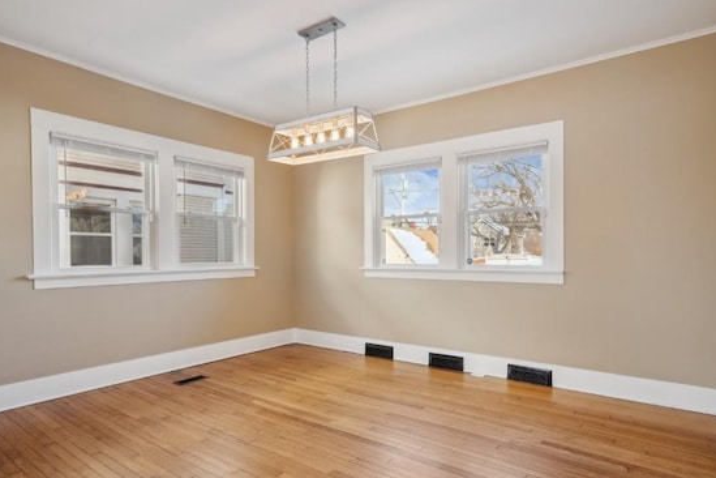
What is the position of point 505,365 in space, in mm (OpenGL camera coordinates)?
(1441, -1231, -4050)

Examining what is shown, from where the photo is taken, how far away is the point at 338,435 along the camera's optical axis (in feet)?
9.23

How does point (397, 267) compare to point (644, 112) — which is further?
point (397, 267)

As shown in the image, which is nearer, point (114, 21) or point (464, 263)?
point (114, 21)

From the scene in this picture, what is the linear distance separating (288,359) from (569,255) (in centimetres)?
315

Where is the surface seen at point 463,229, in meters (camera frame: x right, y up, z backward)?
(1.11, 0.10, -4.42)

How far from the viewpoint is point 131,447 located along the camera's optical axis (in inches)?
105

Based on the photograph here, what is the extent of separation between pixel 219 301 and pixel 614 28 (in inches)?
178

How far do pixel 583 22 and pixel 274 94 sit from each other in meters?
2.90

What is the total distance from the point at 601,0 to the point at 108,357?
488cm

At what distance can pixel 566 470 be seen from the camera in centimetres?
230

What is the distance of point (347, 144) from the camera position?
3026 mm

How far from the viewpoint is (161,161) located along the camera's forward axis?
173 inches

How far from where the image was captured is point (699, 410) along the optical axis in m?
3.11

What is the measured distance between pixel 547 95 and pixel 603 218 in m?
1.24

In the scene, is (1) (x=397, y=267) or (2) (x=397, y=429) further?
(1) (x=397, y=267)

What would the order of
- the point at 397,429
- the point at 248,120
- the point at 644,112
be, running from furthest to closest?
the point at 248,120 → the point at 644,112 → the point at 397,429

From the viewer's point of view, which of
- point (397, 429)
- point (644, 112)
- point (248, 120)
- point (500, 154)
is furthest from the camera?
point (248, 120)

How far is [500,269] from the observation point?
4.11m

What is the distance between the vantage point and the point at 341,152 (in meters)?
3.25

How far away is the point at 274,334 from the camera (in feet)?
18.0

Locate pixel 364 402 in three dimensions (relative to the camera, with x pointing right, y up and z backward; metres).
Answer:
(0.06, -1.35, -3.43)

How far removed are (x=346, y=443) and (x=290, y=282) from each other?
10.7 feet
